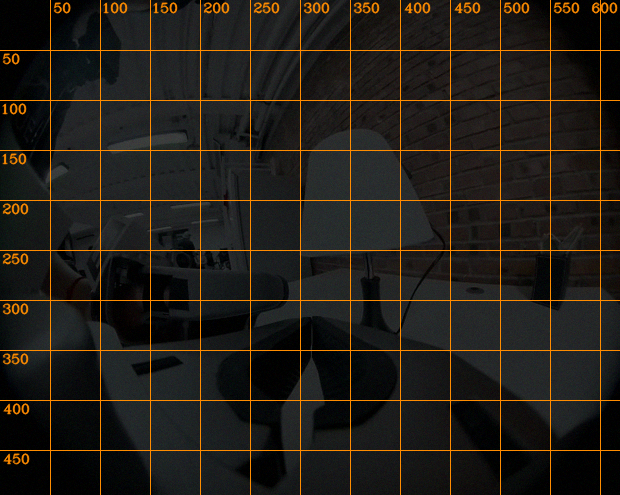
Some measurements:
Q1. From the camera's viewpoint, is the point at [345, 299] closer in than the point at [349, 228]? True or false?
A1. false

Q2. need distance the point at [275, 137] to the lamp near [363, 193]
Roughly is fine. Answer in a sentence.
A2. That's roughly 219 centimetres.

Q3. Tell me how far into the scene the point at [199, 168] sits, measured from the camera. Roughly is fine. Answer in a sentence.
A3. It's roughly 266 centimetres from the lens.

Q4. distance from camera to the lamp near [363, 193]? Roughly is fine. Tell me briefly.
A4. Somewhere near 16 centimetres.

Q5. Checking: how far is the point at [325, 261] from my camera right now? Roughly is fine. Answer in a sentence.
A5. It's about 112 centimetres away.

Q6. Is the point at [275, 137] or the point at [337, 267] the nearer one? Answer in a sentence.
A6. The point at [337, 267] is closer to the camera.

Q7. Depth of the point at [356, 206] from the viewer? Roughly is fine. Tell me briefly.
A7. Depth: 16 centimetres.

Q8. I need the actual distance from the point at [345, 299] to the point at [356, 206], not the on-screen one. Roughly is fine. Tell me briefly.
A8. Around 41 centimetres, point to point.

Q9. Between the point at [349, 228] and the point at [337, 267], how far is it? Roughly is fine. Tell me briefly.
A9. ~89 centimetres

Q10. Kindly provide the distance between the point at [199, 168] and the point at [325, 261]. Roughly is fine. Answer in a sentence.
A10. I'd say 365 centimetres.

